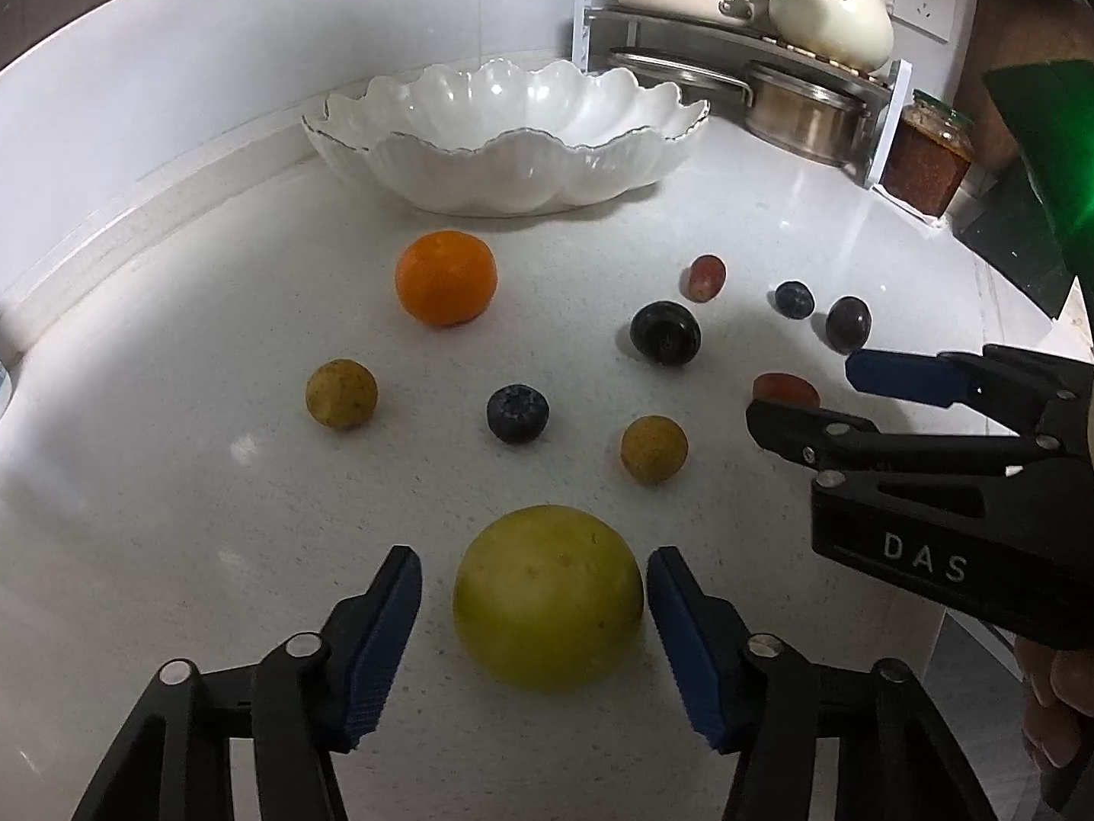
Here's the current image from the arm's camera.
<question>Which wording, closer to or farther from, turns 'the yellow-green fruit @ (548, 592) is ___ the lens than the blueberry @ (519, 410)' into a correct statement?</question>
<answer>closer to</answer>
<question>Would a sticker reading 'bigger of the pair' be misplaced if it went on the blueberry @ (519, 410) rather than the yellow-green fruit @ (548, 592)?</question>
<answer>yes</answer>
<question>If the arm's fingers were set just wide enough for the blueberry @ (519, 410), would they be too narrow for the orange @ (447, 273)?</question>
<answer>yes</answer>
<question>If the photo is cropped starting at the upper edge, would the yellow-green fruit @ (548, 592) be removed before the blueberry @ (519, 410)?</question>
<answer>no</answer>
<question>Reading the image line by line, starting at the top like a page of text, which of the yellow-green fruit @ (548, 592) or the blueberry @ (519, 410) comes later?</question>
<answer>the yellow-green fruit</answer>
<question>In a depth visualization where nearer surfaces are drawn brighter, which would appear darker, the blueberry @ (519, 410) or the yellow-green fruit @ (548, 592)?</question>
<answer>the blueberry</answer>
